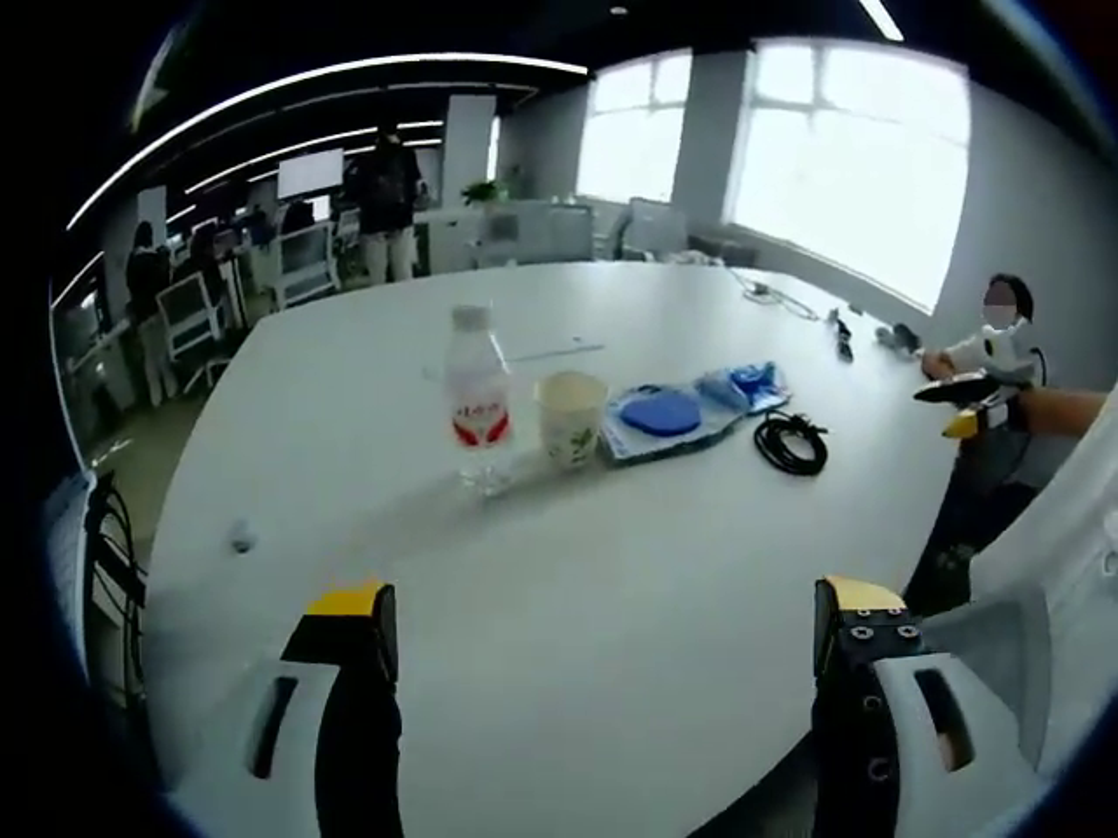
If the image were flipped top-to-bottom, would the blue disc lie to the left or right of the plastic bottle at [476, 374]?
Right
If the arm swaps the places of the plastic bottle at [476, 374] and the blue disc, which way does the plastic bottle at [476, 374] travel in the image, left or right?
Right
A robot reported the blue disc as the less distant object compared with the plastic bottle at [476, 374]. Was that report accurate?
No
